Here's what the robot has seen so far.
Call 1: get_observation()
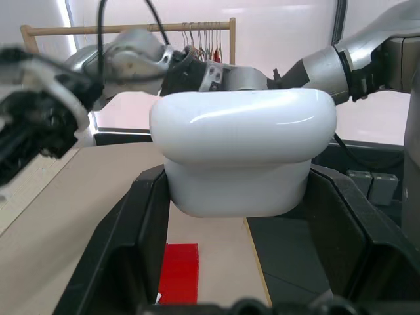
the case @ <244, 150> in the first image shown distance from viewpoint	7.4 centimeters
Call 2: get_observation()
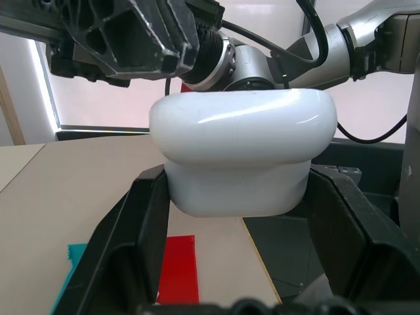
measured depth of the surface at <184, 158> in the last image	7.3 centimeters
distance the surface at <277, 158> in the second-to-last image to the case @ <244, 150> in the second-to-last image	1.0 centimeters
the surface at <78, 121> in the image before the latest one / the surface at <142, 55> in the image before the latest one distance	9.9 centimeters
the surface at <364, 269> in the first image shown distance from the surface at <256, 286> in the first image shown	24.1 centimeters
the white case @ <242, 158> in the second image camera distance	7.2 centimeters
